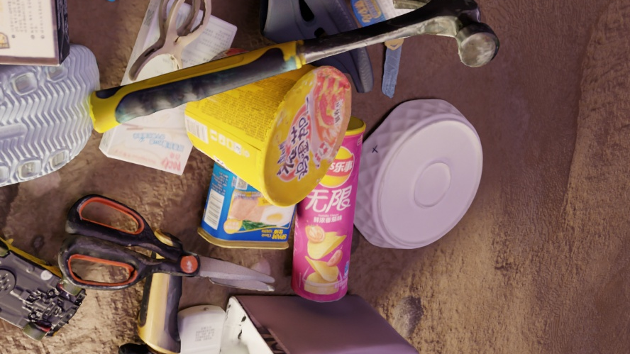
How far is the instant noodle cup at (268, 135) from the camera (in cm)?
61.9
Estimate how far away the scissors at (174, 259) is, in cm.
65.4
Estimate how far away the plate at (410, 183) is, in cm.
82.8
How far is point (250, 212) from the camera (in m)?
0.673
